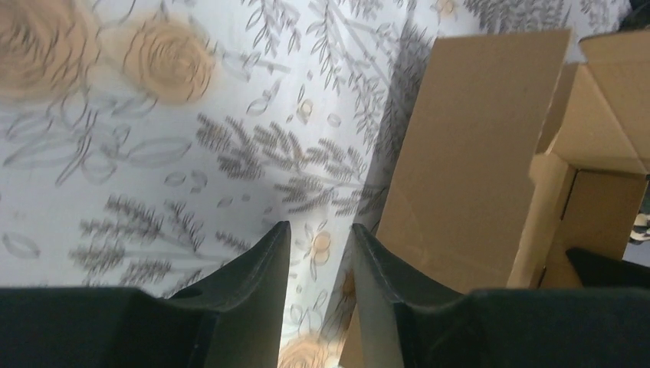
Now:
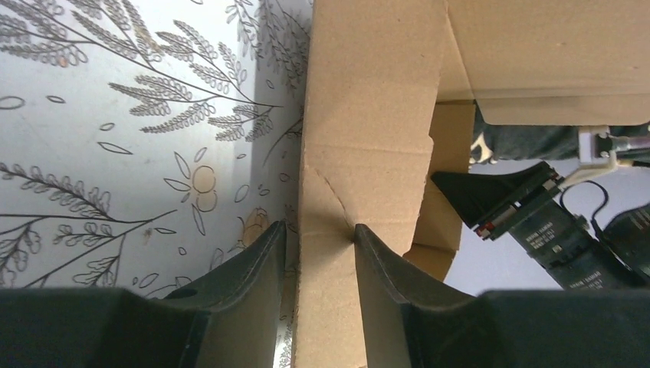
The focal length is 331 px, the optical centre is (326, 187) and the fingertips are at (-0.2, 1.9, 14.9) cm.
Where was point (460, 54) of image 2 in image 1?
[618, 122]
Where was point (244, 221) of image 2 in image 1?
[347, 272]
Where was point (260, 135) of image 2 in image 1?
[372, 209]
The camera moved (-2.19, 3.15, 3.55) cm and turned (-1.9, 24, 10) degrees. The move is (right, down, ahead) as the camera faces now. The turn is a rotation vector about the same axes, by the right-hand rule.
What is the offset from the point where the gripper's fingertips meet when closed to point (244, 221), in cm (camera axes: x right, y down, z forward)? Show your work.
In image 1: (347, 272)
Lens distortion: small
With the camera's turn undone = (347, 272) rotated by (1.9, -24, -10) degrees = (219, 272)
Parallax in y = 272 − 221 = 51 px
Pixels from centre = 272 − 187 = 85 px
Depth = (focal length × move down − pixels from centre × move ahead) ÷ parallax = (331 × 3.15 − 85 × 3.55) ÷ 51 = (1042.65 − 301.75) ÷ 51 = 740.9 ÷ 51 = 14.5 cm
Right of the camera = (x − centre x) × depth ÷ focal length = (244 − 326) × 14.5 ÷ 331 = -3.6 cm
Down from the camera = (y − centre y) × depth ÷ focal length = (221 − 187) × 14.5 ÷ 331 = 1.5 cm
Offset = (right, down, depth) − fingertips = (-3.6, 1.5, 14.5) − (-0.2, 1.9, 14.9) = (-3.4, -0.4, -0.4) cm
Would the fingertips close on that exact spot? maybe
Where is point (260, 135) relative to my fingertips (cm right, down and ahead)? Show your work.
In image 1: (372, 209)
Lens distortion: small
With the camera's turn undone = (372, 209) rotated by (1.9, -24, -10) degrees = (234, 202)
Parallax in y = 202 − 135 = 67 px
Pixels from centre = 202 − 187 = 15 px
Depth = (focal length × move down − pixels from centre × move ahead) ÷ parallax = (331 × 3.15 − 15 × 3.55) ÷ 67 = (1042.65 − 53.25) ÷ 67 = 989.4 ÷ 67 = 14.8 cm
Right of the camera = (x − centre x) × depth ÷ focal length = (260 − 326) × 14.8 ÷ 331 = -3.0 cm
Down from the camera = (y − centre y) × depth ÷ focal length = (135 − 187) × 14.8 ÷ 331 = -2.3 cm
Offset = (right, down, depth) − fingertips = (-3.0, -2.3, 14.8) − (-0.2, 1.9, 14.9) = (-2.8, -4.2, -0.1) cm
Would the fingertips close on that exact spot? no
